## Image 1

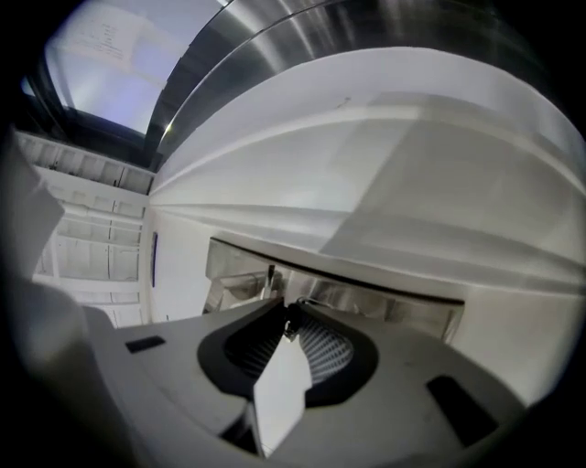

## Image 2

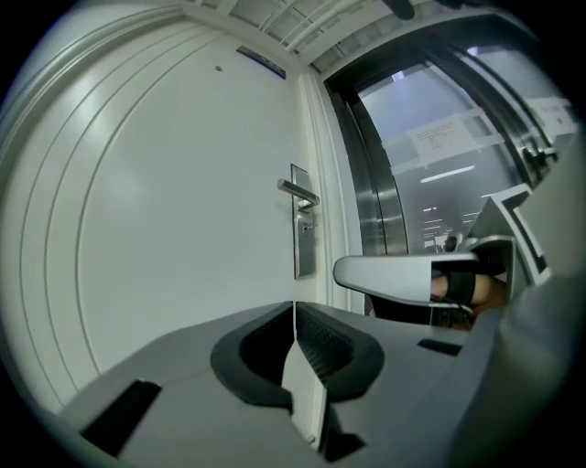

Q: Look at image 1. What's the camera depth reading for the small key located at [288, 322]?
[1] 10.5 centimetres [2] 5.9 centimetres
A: 1
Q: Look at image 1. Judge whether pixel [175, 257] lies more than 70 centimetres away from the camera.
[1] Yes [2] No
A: 2
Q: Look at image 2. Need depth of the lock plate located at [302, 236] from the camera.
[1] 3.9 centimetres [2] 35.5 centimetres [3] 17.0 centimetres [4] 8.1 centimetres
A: 2
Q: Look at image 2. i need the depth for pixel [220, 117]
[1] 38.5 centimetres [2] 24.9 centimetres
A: 2
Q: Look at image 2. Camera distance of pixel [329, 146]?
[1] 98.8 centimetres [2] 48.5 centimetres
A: 2
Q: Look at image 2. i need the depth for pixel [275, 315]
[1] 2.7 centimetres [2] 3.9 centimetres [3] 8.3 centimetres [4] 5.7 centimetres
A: 3
